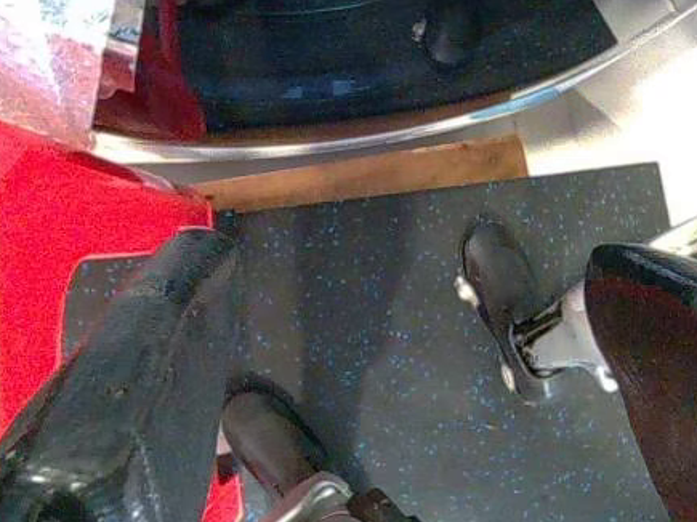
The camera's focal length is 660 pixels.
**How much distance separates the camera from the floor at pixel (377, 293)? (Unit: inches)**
Maybe 28.2 in.

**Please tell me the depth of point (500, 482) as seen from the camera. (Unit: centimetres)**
That's 73.0 cm.

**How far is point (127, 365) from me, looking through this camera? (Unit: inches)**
Looks like 2.6 in.

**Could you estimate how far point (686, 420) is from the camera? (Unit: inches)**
3.0 in or so.

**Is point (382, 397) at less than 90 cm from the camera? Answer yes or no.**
Yes

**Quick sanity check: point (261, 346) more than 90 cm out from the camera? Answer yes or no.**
No

